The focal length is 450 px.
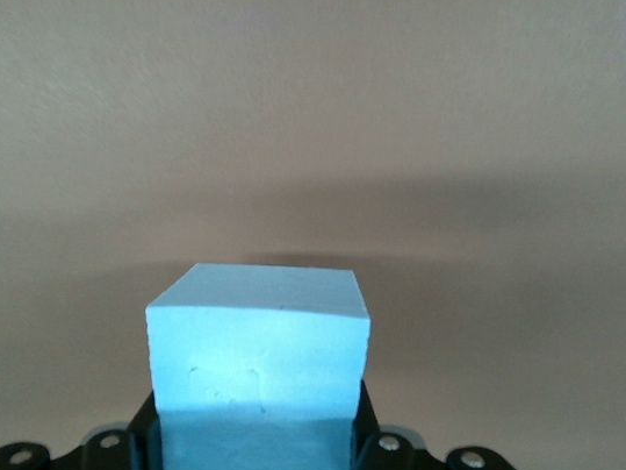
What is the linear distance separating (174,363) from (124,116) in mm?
136

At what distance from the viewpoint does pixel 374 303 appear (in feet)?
0.787

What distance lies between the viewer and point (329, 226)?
0.753 ft

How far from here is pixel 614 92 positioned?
22.4 centimetres

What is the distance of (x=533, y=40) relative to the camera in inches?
8.50

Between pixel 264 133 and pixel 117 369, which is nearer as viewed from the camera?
pixel 264 133

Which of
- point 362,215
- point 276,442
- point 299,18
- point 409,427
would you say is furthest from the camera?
point 409,427

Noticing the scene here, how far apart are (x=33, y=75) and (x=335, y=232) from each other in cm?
16.3

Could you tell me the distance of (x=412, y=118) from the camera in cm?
22.0

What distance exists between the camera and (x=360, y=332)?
0.414ft

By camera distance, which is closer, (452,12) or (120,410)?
(452,12)

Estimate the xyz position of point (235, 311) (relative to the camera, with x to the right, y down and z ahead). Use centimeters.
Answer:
(-2.2, 2.1, 12.4)

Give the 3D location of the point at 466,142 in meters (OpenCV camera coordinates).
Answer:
(0.075, -0.046, 0.224)

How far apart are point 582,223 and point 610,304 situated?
0.049 metres

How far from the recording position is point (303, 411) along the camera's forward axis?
13.1cm

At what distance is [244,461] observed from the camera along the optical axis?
0.134 metres

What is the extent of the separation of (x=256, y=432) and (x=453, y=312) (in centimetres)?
14.6
